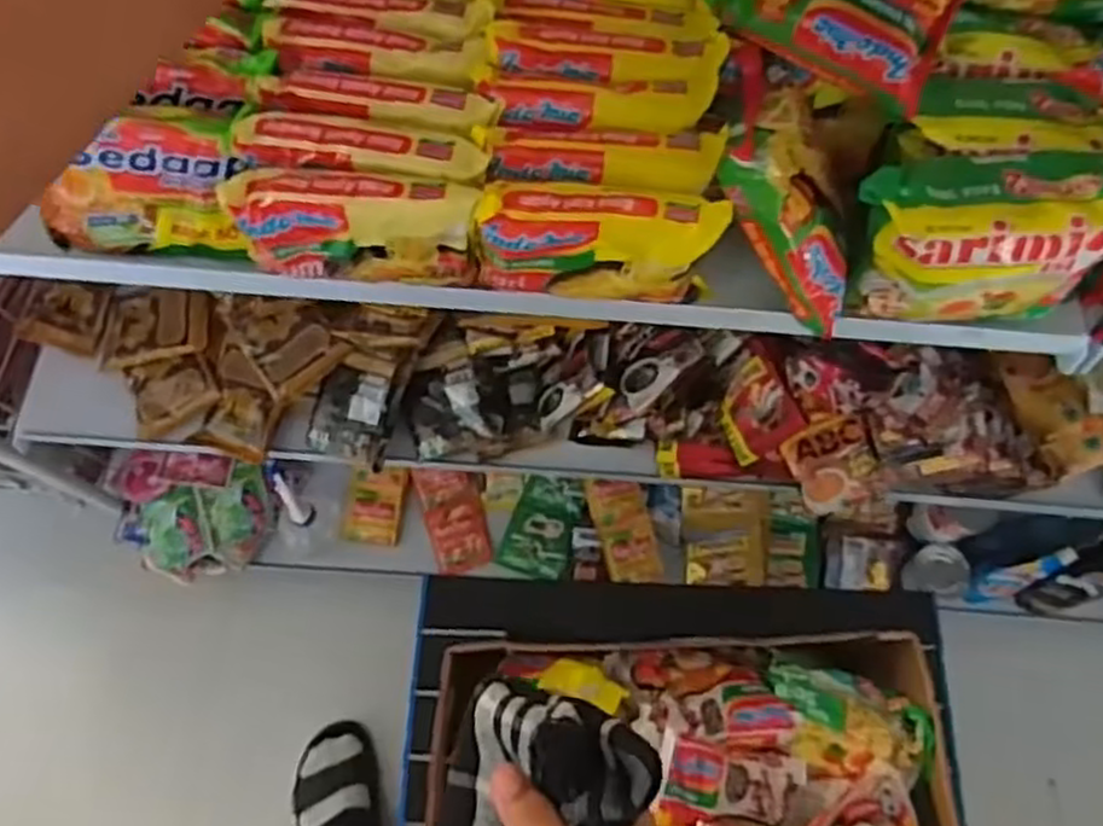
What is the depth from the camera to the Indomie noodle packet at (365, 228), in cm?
46.3
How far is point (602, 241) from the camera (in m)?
0.45
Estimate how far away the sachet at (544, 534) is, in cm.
120.2
